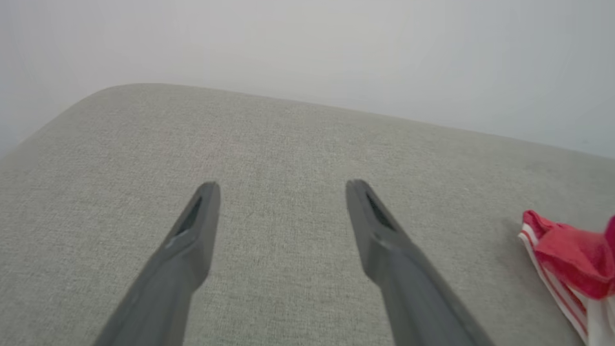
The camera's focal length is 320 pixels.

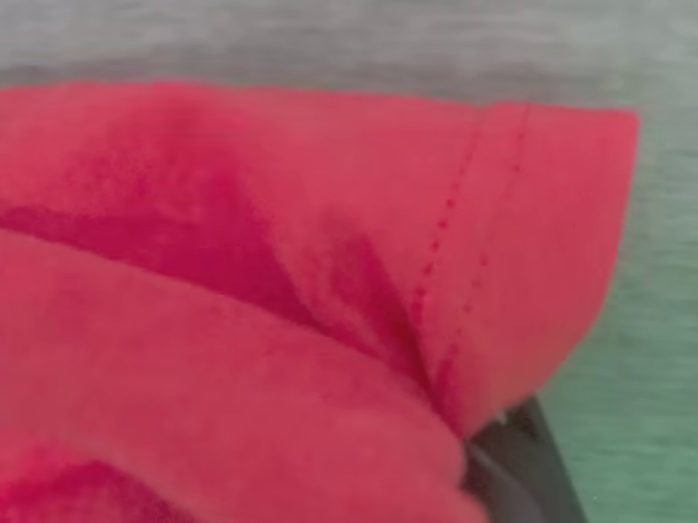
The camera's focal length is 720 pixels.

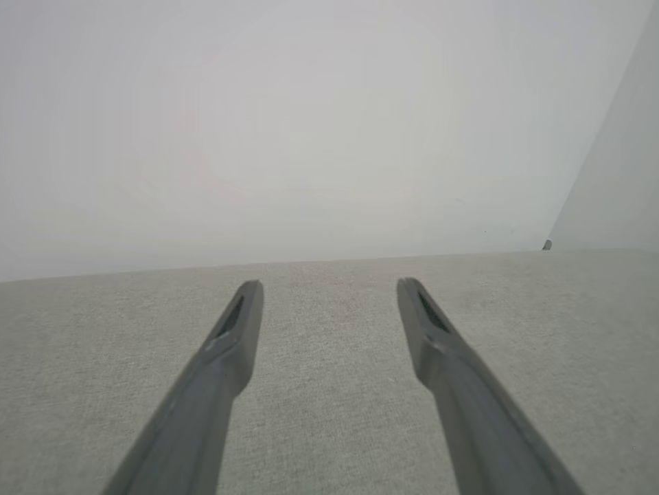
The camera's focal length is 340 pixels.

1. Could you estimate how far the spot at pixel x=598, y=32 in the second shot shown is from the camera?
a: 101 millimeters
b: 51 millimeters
a
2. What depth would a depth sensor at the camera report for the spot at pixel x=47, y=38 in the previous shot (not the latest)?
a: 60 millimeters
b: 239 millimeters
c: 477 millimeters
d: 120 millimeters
d
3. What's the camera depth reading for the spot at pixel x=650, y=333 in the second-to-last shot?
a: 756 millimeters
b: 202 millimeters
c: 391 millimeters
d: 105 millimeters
d
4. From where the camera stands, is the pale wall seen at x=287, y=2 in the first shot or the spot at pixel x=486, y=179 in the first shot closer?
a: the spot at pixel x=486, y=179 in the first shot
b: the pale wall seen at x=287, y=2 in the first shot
a
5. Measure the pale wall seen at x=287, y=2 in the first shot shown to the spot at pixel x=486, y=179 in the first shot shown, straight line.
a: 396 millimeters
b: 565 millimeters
a
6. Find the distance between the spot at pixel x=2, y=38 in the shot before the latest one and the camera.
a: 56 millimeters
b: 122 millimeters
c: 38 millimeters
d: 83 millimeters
b
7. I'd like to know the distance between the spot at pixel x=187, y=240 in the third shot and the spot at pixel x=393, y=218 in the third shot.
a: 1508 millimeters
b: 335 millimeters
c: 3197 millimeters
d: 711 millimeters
b
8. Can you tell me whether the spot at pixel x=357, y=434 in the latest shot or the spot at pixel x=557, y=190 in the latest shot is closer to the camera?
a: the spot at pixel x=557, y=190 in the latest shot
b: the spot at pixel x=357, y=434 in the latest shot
b
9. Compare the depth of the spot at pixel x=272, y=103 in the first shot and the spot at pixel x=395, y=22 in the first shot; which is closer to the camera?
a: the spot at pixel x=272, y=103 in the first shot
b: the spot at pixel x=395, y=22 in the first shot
a
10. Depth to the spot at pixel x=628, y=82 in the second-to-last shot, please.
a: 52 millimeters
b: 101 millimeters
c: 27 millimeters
b
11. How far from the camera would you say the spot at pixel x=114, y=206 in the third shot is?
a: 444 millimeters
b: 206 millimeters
a
